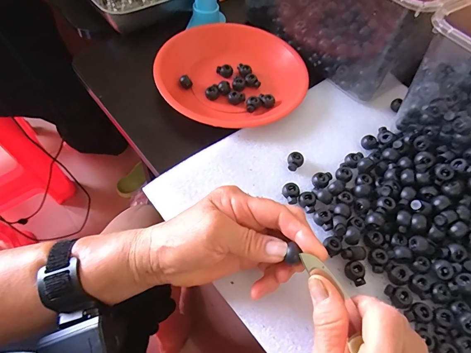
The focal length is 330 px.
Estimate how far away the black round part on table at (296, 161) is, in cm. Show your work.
Opposite edges: (294, 151), (294, 171)
Real span ~ 2.2 cm
Span in pixels = 171 - 151 = 20 px
Depth = focal length * real span / span in pixels = 330 * 2.2 / 20 = 36.3 cm
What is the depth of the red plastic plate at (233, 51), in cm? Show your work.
Opposite edges: (152, 73), (308, 73)
Real span ~ 21.1 cm
Span in pixels = 308 - 152 = 156 px
Depth = focal length * real span / span in pixels = 330 * 21.1 / 156 = 44.6 cm
